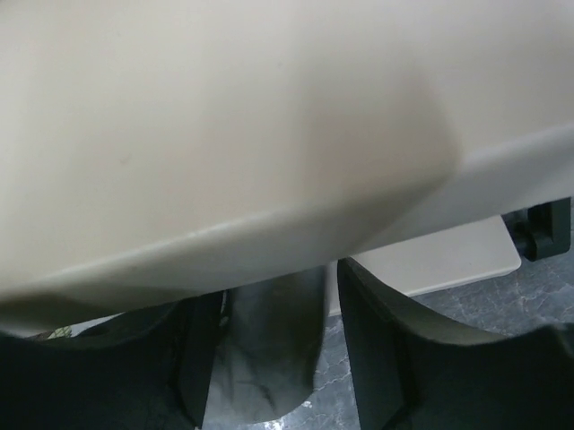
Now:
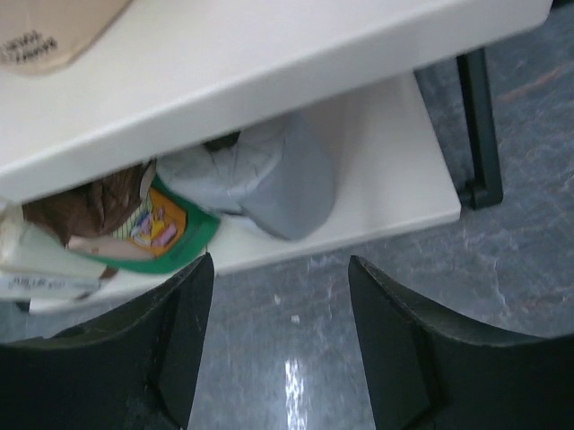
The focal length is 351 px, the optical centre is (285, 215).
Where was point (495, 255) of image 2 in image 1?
[559, 318]
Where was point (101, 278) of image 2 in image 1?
hidden
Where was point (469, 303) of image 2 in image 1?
hidden
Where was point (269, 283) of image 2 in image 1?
hidden
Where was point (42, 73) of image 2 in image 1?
out of view
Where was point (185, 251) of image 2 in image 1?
hidden
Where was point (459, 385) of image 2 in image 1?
on the gripper
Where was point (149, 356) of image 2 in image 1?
on the gripper
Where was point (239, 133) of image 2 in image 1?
hidden
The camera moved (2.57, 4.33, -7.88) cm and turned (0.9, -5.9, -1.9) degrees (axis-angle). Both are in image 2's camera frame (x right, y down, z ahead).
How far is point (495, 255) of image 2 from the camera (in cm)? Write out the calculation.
Same point in image 1: (559, 318)
Lens distortion: small
Without the rotation = (559, 318) rotated by (-0.9, 5.9, 1.9) degrees = (620, 345)
Disparity in x = 620 - 495 = 125 px
Pixels from centre = 620 - 285 = 335 px
Depth = (focal length · move right - pixels from centre · move ahead) / disparity = (351 · 2.57 - 335 · (-7.88)) / 125 = (902.07 - (-2639.8)) / 125 = 3541.87 / 125 = 28.3 cm
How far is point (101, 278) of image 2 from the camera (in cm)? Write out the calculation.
Same point in image 1: hidden, so can't triangulate
Depth ≈ 35.2 cm
